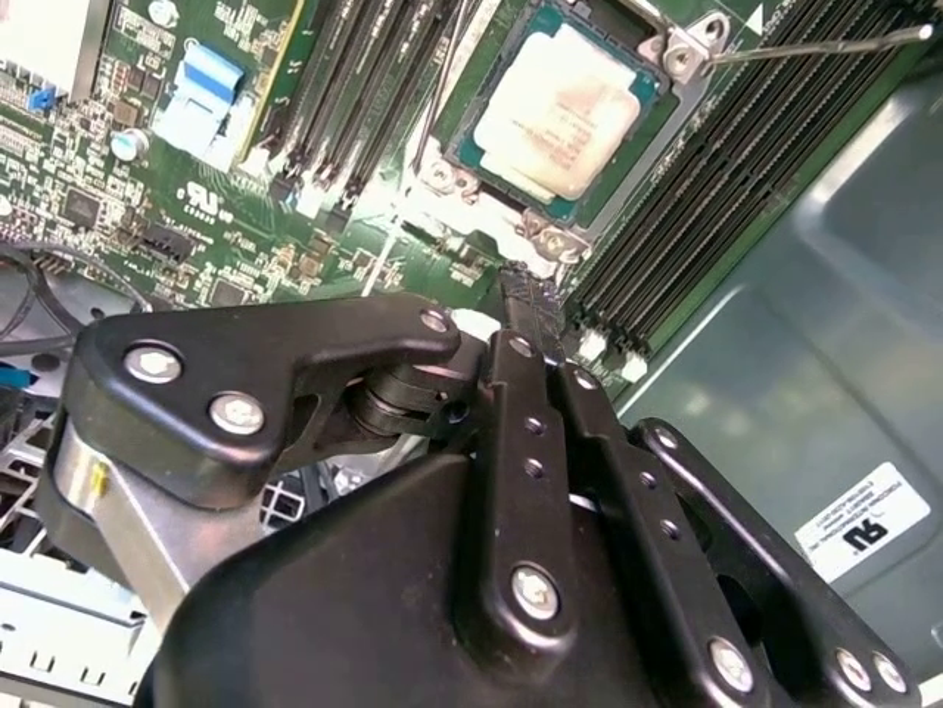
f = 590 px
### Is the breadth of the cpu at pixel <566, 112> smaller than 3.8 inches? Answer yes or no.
yes

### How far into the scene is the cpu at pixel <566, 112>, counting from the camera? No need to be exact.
The depth is 0.19 meters.

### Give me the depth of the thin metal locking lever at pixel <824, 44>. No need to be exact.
Roughly 0.14 meters from the viewpoint.

